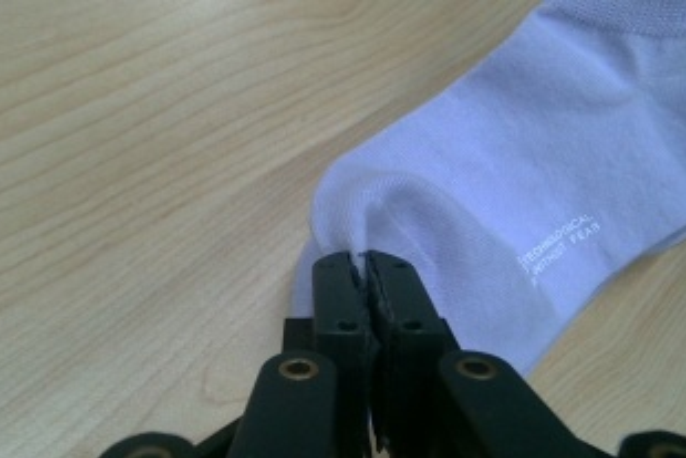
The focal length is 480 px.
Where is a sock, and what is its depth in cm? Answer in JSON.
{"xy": [558, 169], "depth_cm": 15.8}
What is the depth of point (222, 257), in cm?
15.8
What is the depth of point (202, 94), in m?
0.18
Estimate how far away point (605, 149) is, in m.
0.16
